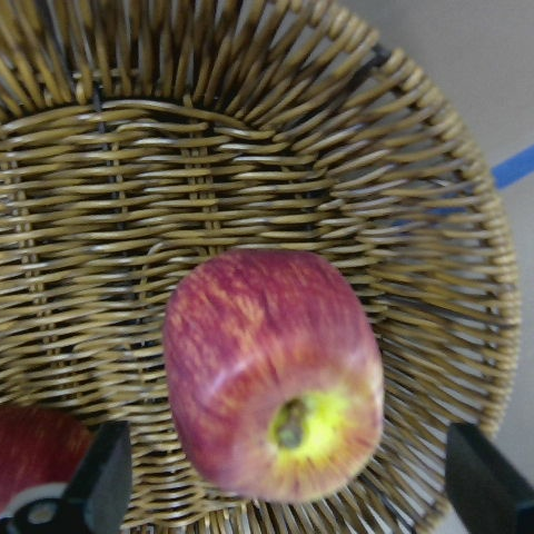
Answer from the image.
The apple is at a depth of 0.13 m.
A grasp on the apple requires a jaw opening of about 0.06 m.
